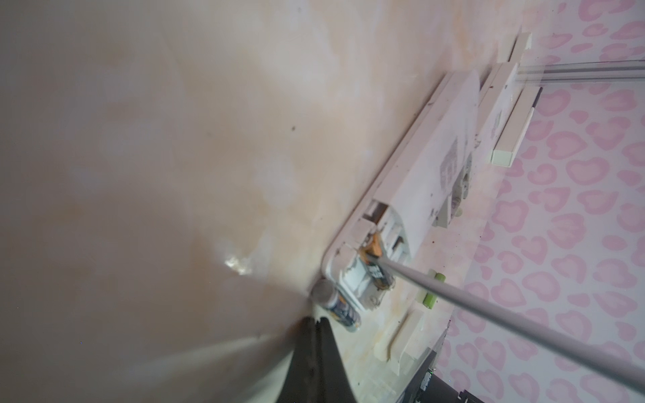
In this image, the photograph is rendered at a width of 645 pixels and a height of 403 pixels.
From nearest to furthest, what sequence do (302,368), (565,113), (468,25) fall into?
(302,368)
(468,25)
(565,113)

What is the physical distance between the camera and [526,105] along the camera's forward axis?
1.240 feet

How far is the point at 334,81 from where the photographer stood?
0.068 meters

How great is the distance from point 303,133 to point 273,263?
0.126 ft

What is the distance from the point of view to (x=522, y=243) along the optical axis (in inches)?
26.14

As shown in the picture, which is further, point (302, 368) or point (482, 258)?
point (482, 258)

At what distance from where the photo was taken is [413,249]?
0.384ft

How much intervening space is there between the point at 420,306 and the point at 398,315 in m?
0.078

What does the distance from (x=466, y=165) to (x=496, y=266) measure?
70.5 cm

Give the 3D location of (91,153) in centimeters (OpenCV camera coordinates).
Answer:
(-3.6, -0.7, 3.4)

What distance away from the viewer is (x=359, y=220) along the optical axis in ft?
0.301

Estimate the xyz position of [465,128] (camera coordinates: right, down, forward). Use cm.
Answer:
(8.2, -3.9, 13.3)

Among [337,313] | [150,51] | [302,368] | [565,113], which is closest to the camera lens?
[150,51]

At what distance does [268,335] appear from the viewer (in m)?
0.079

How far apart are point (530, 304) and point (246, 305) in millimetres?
854

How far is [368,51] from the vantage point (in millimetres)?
76

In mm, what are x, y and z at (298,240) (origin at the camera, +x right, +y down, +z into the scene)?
(-8, 13, 76)

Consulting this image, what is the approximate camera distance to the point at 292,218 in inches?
2.81

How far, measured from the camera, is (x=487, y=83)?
0.622 ft

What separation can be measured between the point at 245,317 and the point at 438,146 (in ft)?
0.354

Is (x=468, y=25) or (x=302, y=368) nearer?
(x=302, y=368)

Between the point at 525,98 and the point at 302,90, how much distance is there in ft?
1.609

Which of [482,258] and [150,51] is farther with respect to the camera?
[482,258]
